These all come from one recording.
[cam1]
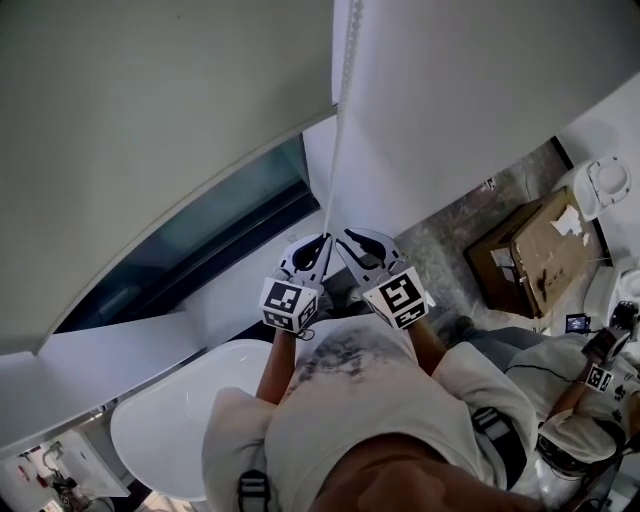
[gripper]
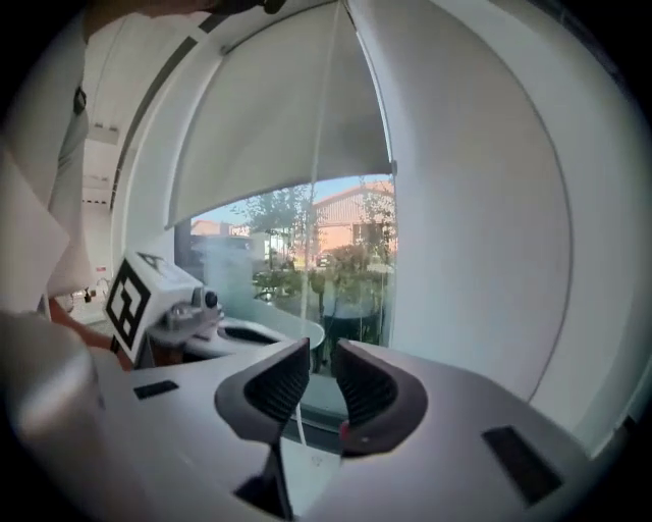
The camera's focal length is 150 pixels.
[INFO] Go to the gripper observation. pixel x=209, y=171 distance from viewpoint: 12.8 inches
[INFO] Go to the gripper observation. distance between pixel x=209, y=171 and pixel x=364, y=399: 21.2 inches
